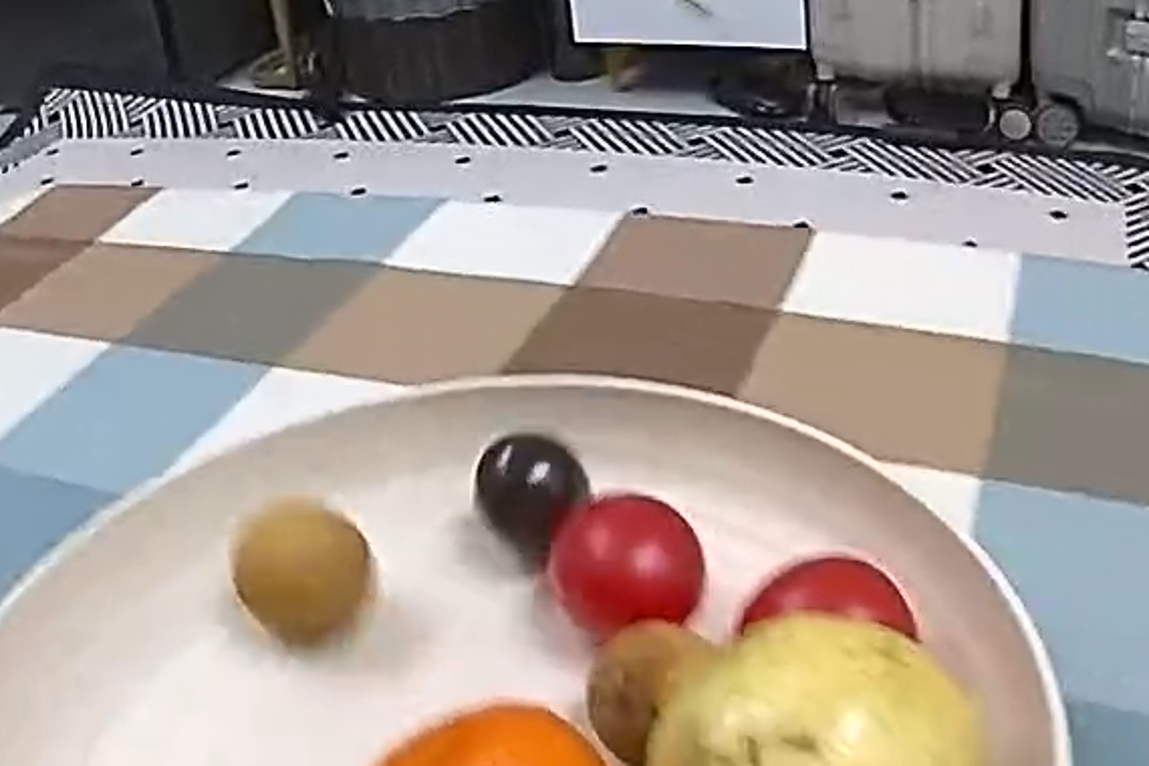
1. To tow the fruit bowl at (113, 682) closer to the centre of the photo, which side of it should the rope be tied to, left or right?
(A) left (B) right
B
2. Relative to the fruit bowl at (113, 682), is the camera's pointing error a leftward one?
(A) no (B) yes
A
